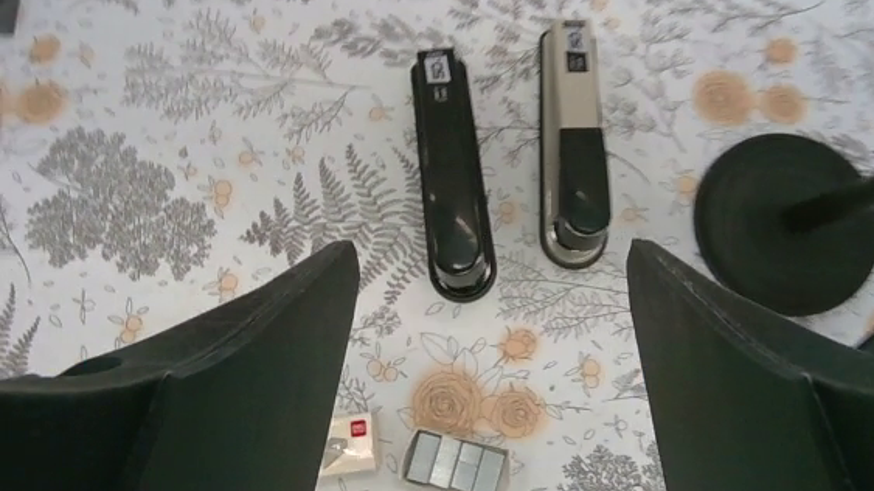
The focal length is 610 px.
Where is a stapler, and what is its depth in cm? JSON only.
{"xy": [575, 154], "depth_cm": 34.1}
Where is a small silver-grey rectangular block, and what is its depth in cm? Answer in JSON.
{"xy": [426, 449], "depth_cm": 34.7}
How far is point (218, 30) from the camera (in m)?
0.416
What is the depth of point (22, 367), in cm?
36.1
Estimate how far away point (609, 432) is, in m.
0.356
